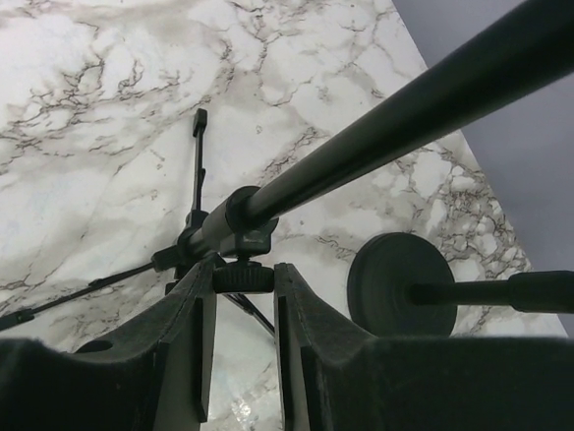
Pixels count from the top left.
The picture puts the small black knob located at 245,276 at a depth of 5.4 inches.
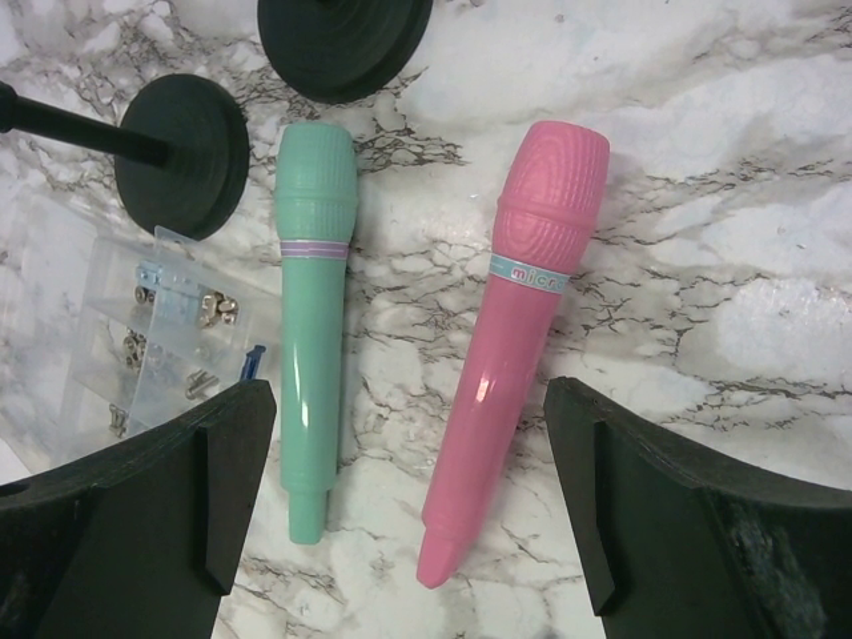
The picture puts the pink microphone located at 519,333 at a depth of 9.1 inches.
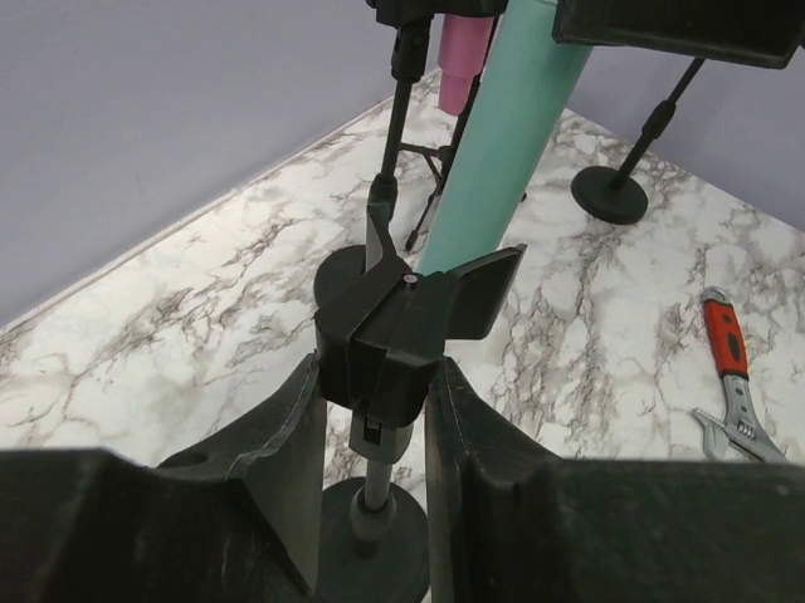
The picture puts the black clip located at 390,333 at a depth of 4.9 inches.
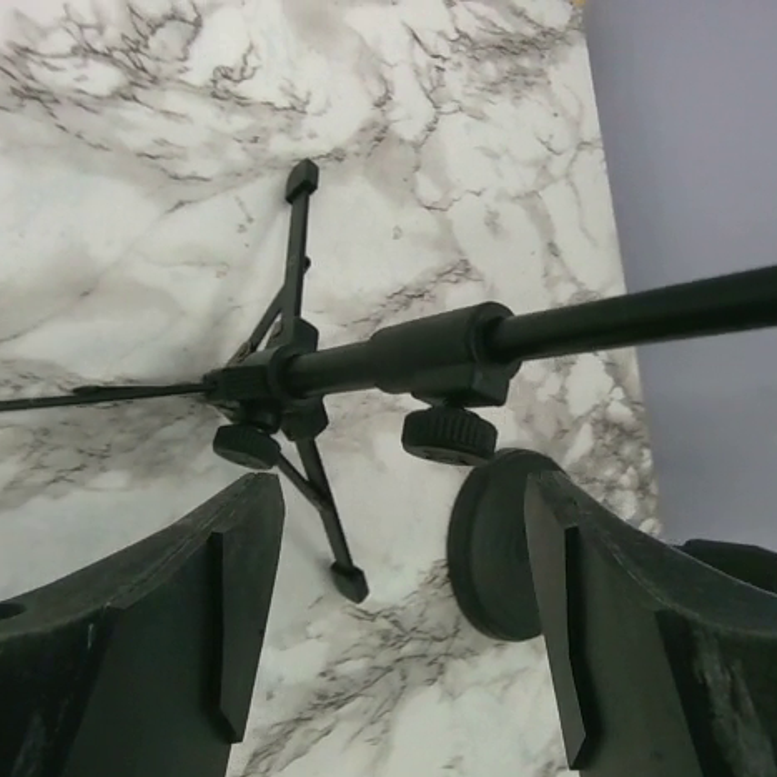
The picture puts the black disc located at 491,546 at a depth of 13.9 inches.
